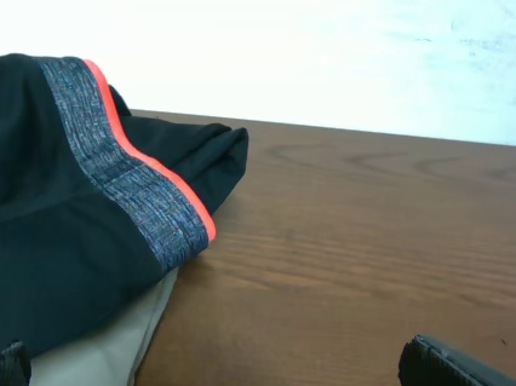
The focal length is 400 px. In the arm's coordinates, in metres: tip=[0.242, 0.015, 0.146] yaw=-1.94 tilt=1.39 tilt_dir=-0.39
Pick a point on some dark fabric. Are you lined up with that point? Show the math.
Dark fabric: at (29, 258)
Spot straight below the gripper: below the picture
Gap right in the picture ≈ -0.087 m
Gap up in the picture ≈ 0.086 m
Picture right, in the arm's axes = (cos(yaw), sin(yaw)) = (cos(-1.94), sin(-1.94)) = (-0.361, -0.933)
Picture up, in the arm's axes = (-sin(yaw), cos(yaw)) = (0.933, -0.361)
Move = gap right × picture right + gap up × picture up = -0.087 × (-0.361, -0.933) + 0.086 × (0.933, -0.361) = (0.112, 0.050) m
Goal = tip + move = (0.242, 0.015) + (0.112, 0.050) = (0.354, 0.065) m
Distance to move = √(0.112² + 0.050²) = 0.123 m
Lined up (within 0.02 m)? 0.123 ≥ 0.02, so no
